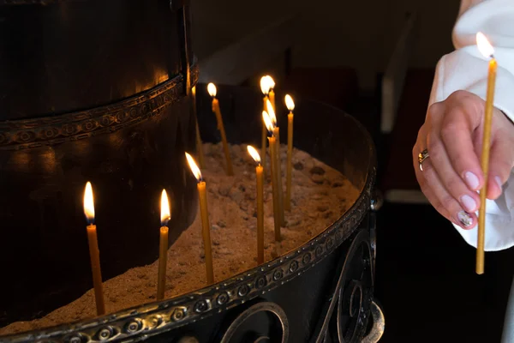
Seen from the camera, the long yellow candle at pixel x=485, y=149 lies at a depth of 28.3in.
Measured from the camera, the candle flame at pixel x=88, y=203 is 30.4in away.
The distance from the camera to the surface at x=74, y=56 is 33.1in.
